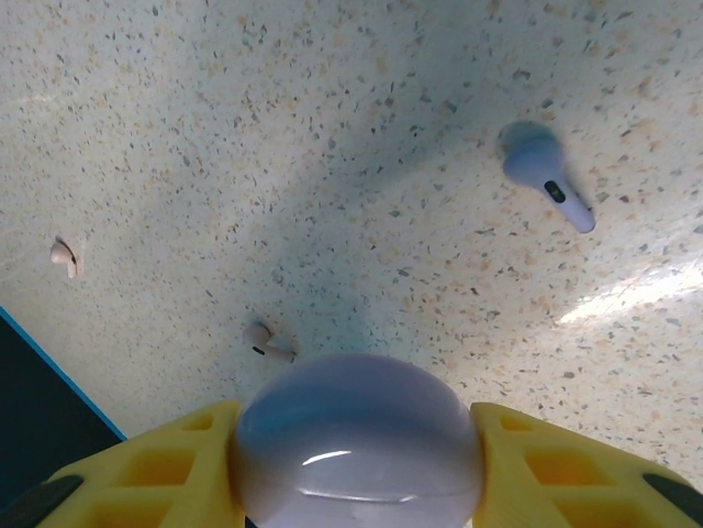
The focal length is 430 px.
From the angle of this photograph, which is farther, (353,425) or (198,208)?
(198,208)

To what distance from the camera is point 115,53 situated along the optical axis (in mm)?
192

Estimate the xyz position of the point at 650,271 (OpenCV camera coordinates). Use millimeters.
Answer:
(90, 1, 129)

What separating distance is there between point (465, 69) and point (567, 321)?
0.092 meters

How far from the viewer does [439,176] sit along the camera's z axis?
14.6cm

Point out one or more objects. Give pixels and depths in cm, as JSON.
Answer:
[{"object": "rounded purple charging case", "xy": [357, 440], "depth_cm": 7.1}]

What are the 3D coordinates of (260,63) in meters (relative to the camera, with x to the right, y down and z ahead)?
(-0.034, -0.076, 0.158)

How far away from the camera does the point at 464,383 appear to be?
0.193 meters

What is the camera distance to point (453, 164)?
142 millimetres

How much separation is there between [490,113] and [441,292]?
71 mm

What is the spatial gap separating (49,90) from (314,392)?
9.92 inches

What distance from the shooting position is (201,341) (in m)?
0.299

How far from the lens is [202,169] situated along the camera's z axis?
204 millimetres

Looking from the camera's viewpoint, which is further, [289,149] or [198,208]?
[198,208]

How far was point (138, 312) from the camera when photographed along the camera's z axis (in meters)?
0.326

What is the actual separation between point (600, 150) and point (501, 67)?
0.036 m

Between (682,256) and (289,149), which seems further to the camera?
(289,149)

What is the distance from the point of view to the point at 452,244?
0.520ft
